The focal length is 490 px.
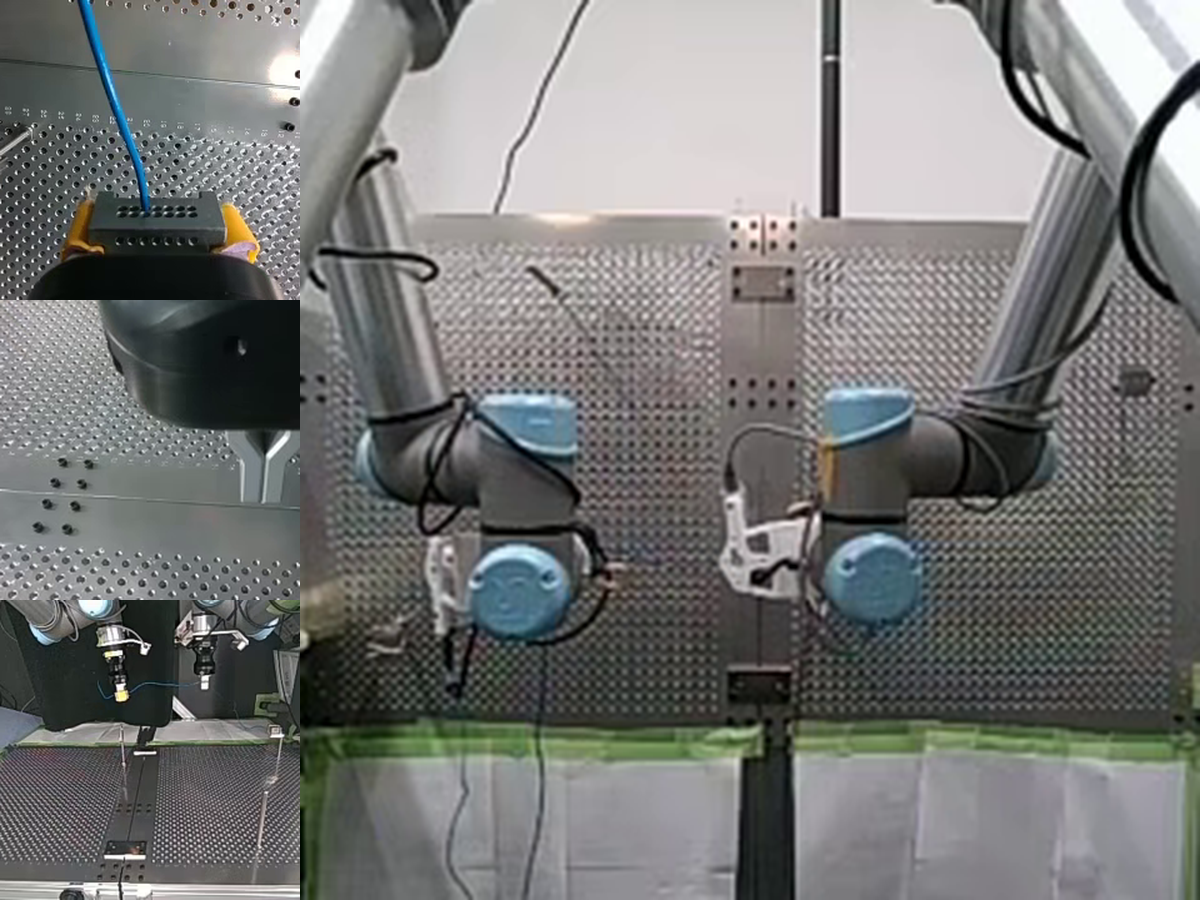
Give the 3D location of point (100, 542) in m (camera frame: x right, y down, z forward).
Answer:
(-0.051, 0.095, 0.520)

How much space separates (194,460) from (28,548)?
0.668 feet

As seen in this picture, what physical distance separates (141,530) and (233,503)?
105 mm

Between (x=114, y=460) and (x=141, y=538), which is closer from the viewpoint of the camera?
(x=141, y=538)

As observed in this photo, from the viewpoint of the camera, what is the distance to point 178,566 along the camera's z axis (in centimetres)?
49.0

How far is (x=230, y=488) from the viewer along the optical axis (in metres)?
0.550

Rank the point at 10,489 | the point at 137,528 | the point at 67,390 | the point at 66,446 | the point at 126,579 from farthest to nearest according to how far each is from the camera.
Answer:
the point at 67,390, the point at 66,446, the point at 10,489, the point at 137,528, the point at 126,579

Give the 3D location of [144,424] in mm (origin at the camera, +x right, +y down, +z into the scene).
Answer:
(-7, -32, 632)

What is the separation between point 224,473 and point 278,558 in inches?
4.87

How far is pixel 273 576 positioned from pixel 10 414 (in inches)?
15.30

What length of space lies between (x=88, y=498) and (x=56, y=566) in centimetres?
8.5

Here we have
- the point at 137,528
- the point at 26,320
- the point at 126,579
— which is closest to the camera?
the point at 126,579

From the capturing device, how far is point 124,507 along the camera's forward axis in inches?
21.50

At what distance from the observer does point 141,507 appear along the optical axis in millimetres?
544

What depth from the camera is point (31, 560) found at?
0.515 m

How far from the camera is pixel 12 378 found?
71.3 centimetres

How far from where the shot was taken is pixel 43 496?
568 millimetres

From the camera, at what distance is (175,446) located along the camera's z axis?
0.602m

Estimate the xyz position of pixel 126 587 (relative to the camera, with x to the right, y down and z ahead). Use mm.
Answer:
(-23, 133, 481)

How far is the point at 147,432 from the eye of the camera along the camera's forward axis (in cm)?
62.1

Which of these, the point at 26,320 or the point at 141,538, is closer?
the point at 141,538

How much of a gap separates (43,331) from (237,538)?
1.508 feet

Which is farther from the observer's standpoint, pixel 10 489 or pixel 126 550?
pixel 10 489
